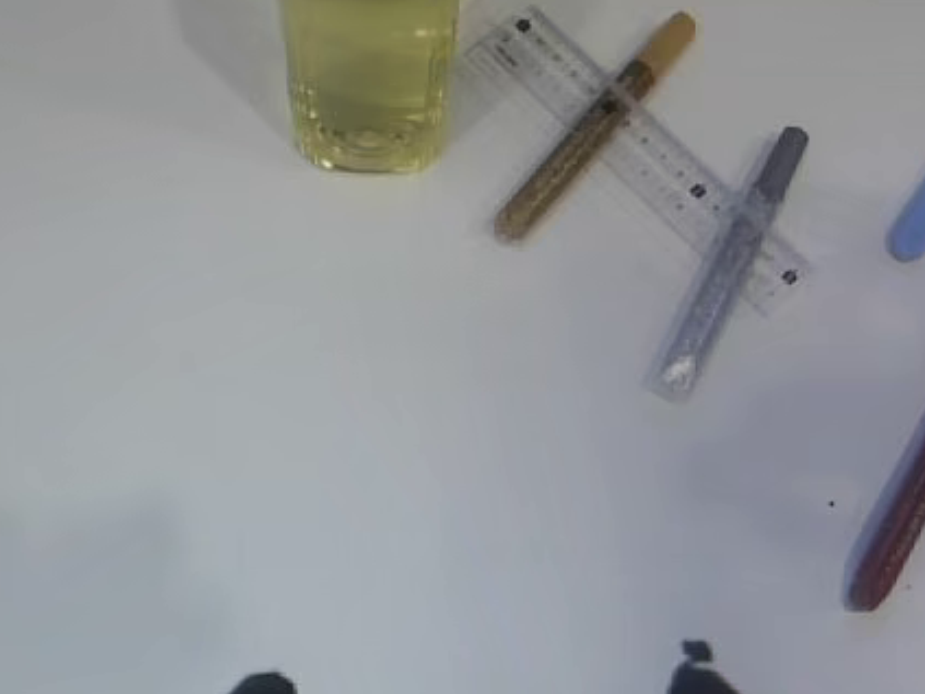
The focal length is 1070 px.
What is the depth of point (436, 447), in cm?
40.5
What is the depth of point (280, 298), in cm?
41.6
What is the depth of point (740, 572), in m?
0.403
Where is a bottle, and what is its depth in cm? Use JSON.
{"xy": [368, 36], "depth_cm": 35.5}
